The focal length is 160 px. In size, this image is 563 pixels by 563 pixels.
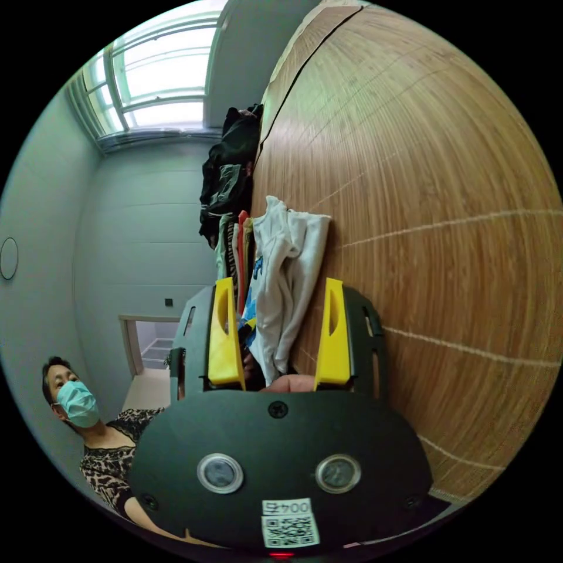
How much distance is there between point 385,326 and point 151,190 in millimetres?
2953

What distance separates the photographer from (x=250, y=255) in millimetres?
705

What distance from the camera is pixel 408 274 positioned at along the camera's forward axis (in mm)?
98

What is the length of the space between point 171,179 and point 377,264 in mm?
2881

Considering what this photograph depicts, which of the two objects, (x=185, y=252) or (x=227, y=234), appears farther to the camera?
(x=185, y=252)

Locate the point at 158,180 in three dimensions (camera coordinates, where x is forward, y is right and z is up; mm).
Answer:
(1701, -1876, 1578)

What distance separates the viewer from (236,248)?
678 mm

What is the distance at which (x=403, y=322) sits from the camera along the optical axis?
100 mm

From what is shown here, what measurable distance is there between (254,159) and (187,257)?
5.528 feet

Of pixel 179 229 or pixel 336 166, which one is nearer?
pixel 336 166

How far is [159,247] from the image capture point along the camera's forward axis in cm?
183.9

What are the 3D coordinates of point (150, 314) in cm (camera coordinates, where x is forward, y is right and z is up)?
(181.9, -187.4, -38.8)

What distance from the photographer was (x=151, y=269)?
1.812 m

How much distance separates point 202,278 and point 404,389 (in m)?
2.342

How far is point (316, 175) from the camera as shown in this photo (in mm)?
208

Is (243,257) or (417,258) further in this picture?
(243,257)

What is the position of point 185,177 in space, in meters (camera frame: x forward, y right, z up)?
(1.848, -1.464, 1.622)

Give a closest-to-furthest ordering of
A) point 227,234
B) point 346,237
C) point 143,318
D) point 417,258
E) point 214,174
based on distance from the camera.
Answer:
point 417,258, point 346,237, point 227,234, point 214,174, point 143,318

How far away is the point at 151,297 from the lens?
1.821m

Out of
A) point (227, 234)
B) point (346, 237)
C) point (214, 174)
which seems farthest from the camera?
point (214, 174)

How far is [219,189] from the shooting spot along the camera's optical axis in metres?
0.892

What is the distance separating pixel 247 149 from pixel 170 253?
5.893 feet

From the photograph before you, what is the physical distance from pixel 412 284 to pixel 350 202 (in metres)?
0.107
